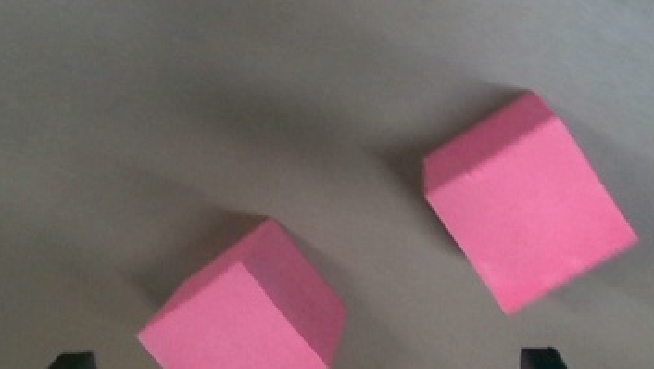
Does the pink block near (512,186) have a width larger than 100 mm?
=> no
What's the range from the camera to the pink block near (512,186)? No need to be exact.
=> ~28 cm
